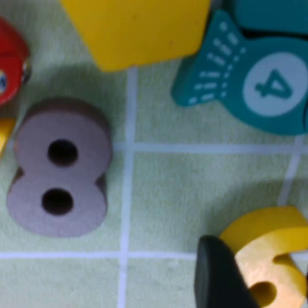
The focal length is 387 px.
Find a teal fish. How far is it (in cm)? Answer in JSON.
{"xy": [262, 84], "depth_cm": 9.1}
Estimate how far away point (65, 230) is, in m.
0.107
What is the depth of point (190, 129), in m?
0.107
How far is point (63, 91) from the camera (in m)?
0.101
